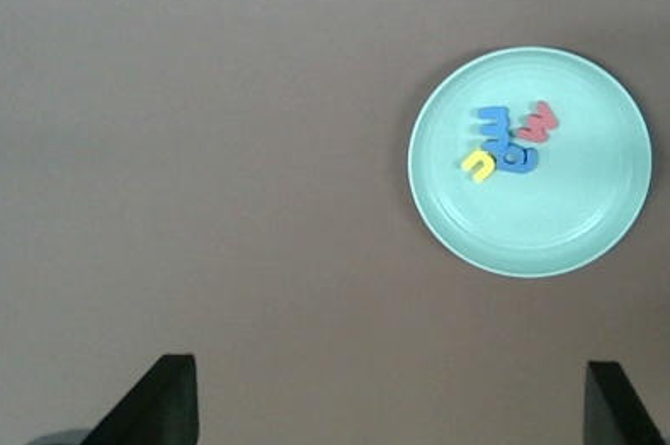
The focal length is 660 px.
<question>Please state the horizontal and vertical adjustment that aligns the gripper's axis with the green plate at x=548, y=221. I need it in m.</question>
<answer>Right 0.109 metres, then down 0.041 metres.</answer>
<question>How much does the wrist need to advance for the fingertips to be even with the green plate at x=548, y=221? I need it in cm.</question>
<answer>40.9 centimetres.</answer>
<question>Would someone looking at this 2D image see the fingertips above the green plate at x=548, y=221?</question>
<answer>No.</answer>
